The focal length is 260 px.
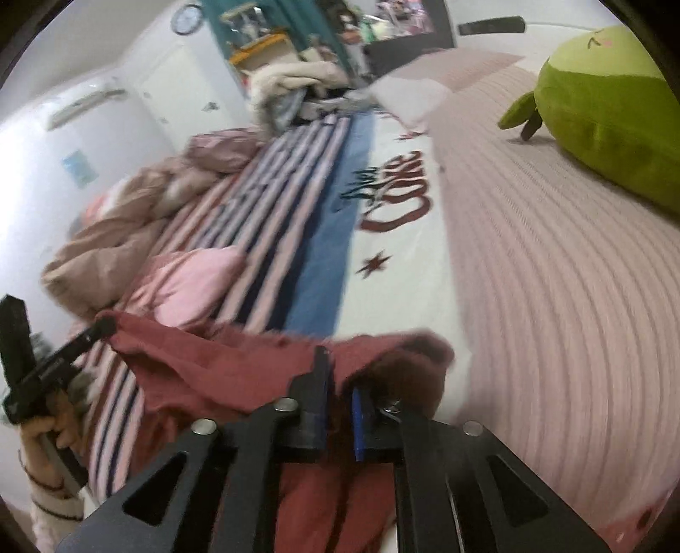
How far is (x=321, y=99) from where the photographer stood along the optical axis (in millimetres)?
1400

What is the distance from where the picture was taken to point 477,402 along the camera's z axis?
0.131 meters

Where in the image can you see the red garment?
[221, 365]

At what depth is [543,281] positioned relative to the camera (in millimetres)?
120

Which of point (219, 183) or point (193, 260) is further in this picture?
point (219, 183)

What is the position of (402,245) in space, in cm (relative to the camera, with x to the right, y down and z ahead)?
(8.1, -5.0, 29.7)

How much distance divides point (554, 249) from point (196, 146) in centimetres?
105.6

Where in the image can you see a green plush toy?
(607, 106)

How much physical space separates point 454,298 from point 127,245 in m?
0.910

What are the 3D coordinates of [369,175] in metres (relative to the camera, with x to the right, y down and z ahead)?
(0.065, -0.207, 0.447)

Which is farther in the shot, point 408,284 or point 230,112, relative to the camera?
point 230,112

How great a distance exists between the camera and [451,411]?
16.4 cm

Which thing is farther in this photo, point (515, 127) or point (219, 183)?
point (219, 183)

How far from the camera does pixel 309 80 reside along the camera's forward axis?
124.0 centimetres

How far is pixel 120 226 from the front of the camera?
2.141 feet

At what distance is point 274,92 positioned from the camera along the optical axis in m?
1.246

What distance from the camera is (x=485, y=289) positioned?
0.163 m

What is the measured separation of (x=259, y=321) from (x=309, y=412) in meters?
0.257

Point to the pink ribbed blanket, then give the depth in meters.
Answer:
[552, 297], 0.110 meters

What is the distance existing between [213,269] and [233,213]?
0.289 m
